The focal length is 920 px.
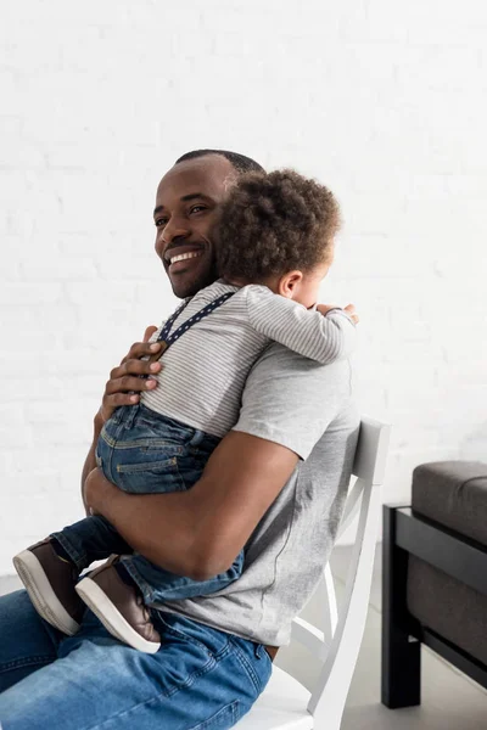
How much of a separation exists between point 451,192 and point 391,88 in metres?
0.46

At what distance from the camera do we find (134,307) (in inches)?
125

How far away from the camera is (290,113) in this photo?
129 inches

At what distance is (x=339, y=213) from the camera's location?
4.12 feet

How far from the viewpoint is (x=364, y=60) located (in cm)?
336

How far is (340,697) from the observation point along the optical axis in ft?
4.04

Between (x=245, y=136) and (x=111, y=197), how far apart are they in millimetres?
525

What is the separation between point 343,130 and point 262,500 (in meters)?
2.51

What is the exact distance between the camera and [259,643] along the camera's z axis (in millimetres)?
1193

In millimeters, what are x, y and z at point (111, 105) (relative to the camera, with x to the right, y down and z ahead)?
(-443, -871, 3092)

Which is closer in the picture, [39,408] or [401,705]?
[401,705]

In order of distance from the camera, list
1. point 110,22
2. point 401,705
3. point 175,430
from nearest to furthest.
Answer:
1. point 175,430
2. point 401,705
3. point 110,22

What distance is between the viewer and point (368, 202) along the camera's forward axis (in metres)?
3.42

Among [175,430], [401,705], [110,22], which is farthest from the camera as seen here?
[110,22]

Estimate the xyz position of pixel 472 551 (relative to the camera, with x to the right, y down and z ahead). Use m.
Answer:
(0.48, 0.39, 1.91)

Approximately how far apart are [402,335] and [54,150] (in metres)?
1.45

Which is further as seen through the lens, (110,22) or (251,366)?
(110,22)

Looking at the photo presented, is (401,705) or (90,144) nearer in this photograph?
(401,705)

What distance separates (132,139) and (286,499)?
2170mm

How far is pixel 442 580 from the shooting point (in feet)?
6.79

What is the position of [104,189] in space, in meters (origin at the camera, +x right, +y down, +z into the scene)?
(-0.47, -0.59, 3.11)

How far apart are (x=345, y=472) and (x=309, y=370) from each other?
0.20m

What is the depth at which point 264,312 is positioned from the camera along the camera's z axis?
1.15 metres
